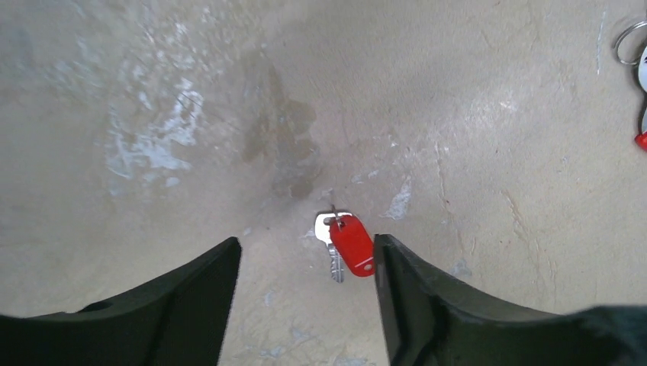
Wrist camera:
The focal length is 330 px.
1. Would the gripper have to move left or right to meet the red tag @ (351, 239)?
right
2. Distance between end-effector fingertips and the key @ (324, 219) (mm)? Just the number.
58
